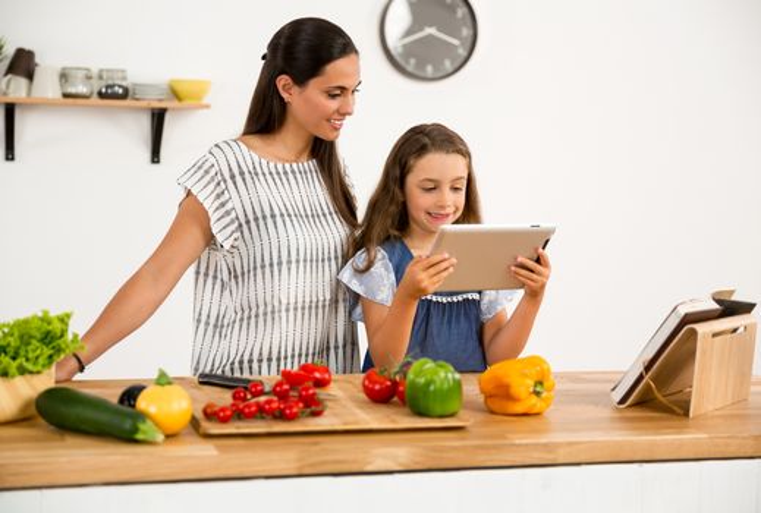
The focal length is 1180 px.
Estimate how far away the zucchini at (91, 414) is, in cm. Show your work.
Edges: (35, 399), (164, 438)
True size ≈ 22.3 cm
Size in pixels = √((164 − 35)² + (438 − 399)²) = 135 px
Distance from the camera = focal length × true size ÷ size in pixels = 1180 × 22.3 ÷ 135 = 194.9 cm
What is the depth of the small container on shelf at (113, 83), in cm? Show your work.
Edges: (96, 91), (130, 91)
True size ≈ 12.8 cm
Size in pixels = 130 − 96 = 34 px
Distance from the camera = focal length × true size ÷ size in pixels = 1180 × 12.8 ÷ 34 = 444.2 cm
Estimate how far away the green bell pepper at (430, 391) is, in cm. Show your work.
Edges: (432, 359), (432, 417)
True size ≈ 10.5 cm
Size in pixels = 417 − 359 = 58 px
Distance from the camera = focal length × true size ÷ size in pixels = 1180 × 10.5 ÷ 58 = 213.6 cm
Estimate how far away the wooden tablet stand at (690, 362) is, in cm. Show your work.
Edges: (634, 395), (750, 394)
True size ≈ 23.1 cm
Size in pixels = √((750 − 634)² + (395 − 394)²) = 116 px
Distance from the camera = focal length × true size ÷ size in pixels = 1180 × 23.1 ÷ 116 = 235.0 cm
